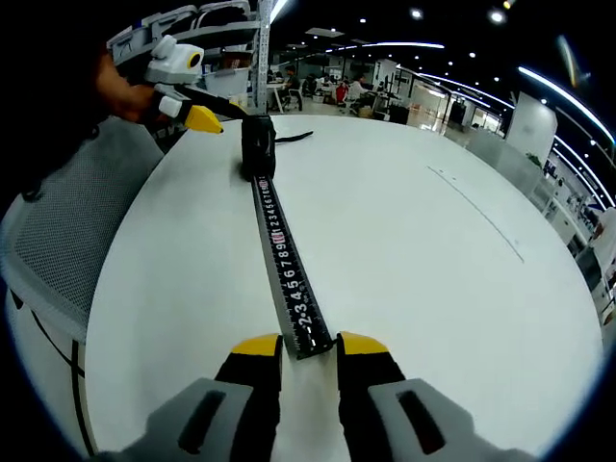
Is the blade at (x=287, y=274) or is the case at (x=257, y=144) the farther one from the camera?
case
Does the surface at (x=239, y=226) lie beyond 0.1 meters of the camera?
yes
